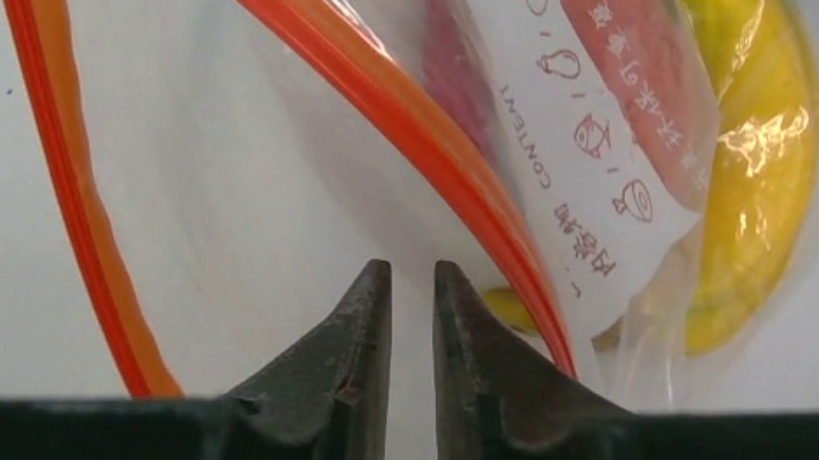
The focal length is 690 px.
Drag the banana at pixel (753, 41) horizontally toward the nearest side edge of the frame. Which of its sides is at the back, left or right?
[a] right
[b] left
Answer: b
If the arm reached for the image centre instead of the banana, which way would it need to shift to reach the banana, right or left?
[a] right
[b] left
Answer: a
